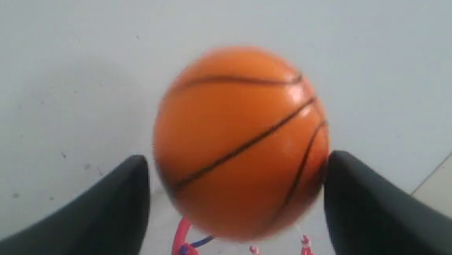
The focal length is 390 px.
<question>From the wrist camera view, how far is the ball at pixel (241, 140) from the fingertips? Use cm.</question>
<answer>2.0</answer>
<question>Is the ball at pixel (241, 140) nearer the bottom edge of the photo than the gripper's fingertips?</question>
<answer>no</answer>
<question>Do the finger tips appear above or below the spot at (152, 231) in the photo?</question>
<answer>above</answer>
